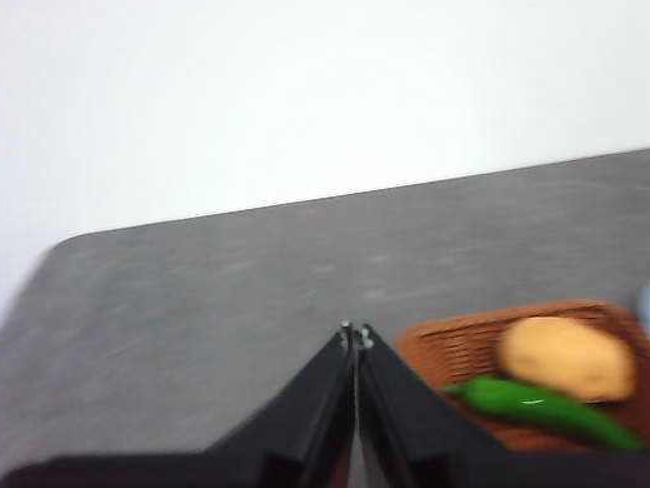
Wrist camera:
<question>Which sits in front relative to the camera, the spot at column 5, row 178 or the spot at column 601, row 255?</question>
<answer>It's the spot at column 601, row 255.</answer>
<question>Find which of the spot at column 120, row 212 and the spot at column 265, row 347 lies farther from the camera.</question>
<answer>Farther: the spot at column 120, row 212</answer>
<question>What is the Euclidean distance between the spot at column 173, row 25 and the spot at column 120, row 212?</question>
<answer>26.7 cm or so.</answer>
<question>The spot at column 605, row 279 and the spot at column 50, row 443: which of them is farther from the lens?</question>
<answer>The spot at column 605, row 279 is further.</answer>
